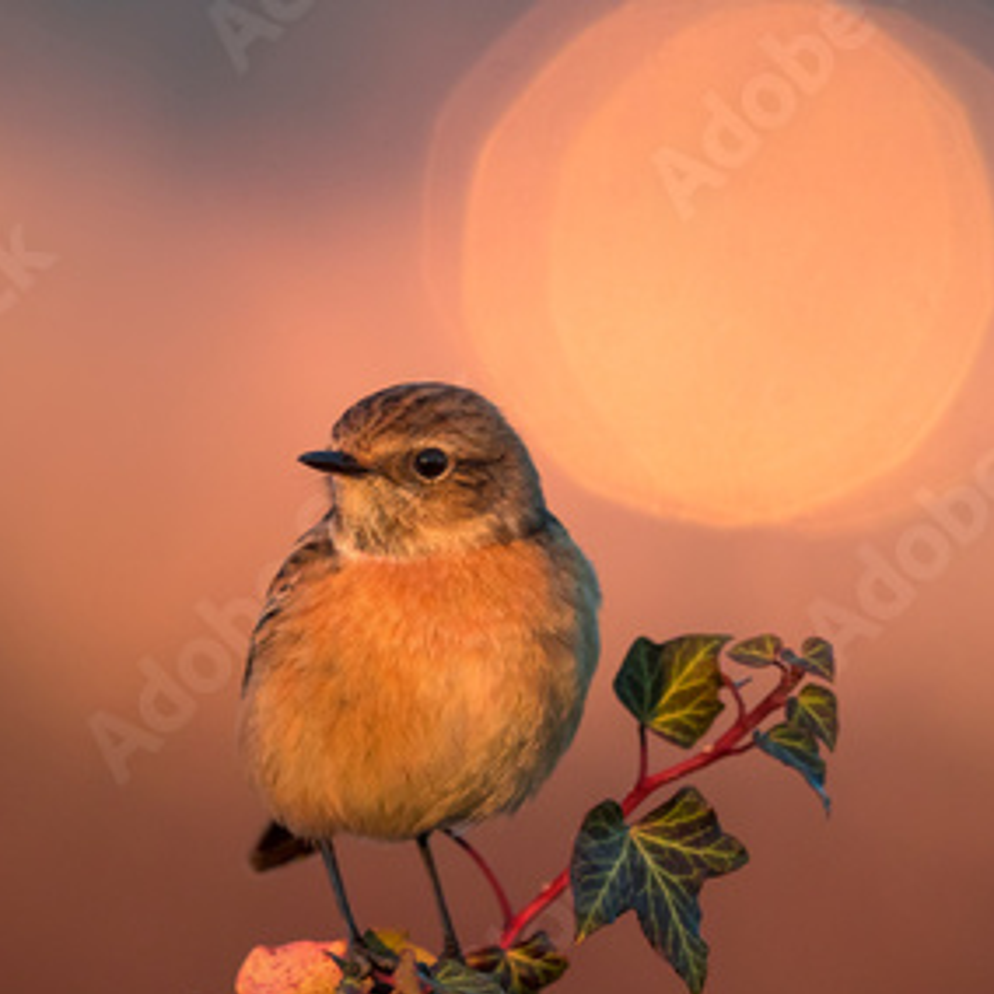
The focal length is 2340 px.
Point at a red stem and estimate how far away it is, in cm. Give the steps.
Position in the image: (663, 778)
Endpoints: (498, 939), (799, 670)
Apparent size = sqrt((799 - 498)^2 + (939 - 670)^2) = 404 px
Physical size ≈ 6.1 cm
Depth = focal length * physical size / apparent size = 2340 * 6.1 / 404 = 35.3 cm
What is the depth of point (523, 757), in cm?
43.4
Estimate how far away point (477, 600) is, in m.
0.452
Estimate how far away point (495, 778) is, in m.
0.435
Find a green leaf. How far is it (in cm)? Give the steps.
Position in the image: (656, 876)
Endpoints: (610, 803), (701, 988)
Apparent size = sqrt((701 - 610)^2 + (988 - 803)^2) = 206 px
Physical size ≈ 3.0 cm
Depth = focal length * physical size / apparent size = 2340 * 3.0 / 206 = 34.1 cm
